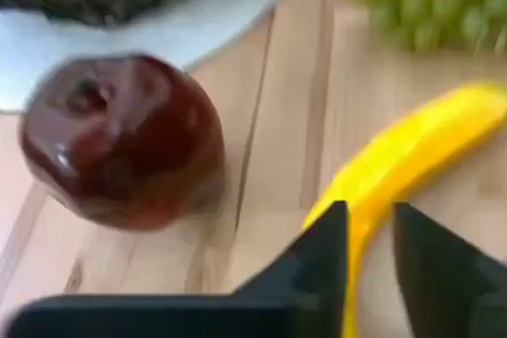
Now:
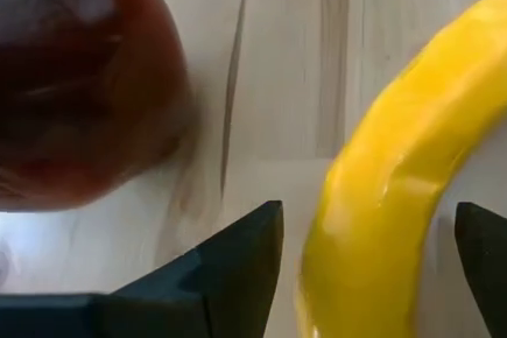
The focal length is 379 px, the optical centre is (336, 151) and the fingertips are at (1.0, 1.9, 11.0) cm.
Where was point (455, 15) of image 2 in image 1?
[388, 125]
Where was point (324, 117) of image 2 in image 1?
[306, 183]
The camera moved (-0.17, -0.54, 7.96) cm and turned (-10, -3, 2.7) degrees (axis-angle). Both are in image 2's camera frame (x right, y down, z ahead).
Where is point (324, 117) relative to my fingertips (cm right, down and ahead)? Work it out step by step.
Same point in image 1: (306, 183)
Lens distortion: small
With the camera's turn undone = (306, 183) rotated by (10, 3, -2.7) degrees = (326, 118)
Parallax in x = 326 - 324 = 2 px, too small to triangulate
Depth ≈ 14.0 cm
Right of the camera = (x - centre x) × depth / focal length = (324 - 336) × 14.0 / 379 = -0.4 cm
Down from the camera = (y - centre y) × depth / focal length = (117 - 151) × 14.0 / 379 = -1.3 cm
Offset = (right, down, depth) - fingertips = (-0.4, -1.3, 14.0) - (1.0, 1.9, 11.0) = (-1.4, -3.2, 3.0) cm
Is that point where the fingertips would close? no
